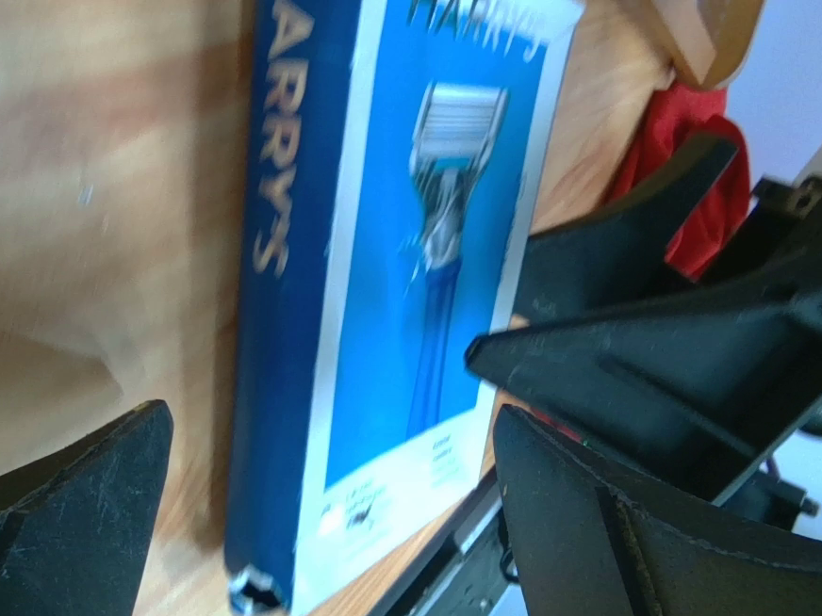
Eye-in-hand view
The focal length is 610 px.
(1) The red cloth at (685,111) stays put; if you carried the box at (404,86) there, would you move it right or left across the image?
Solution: right
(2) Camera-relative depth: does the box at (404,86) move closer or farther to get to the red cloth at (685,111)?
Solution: farther
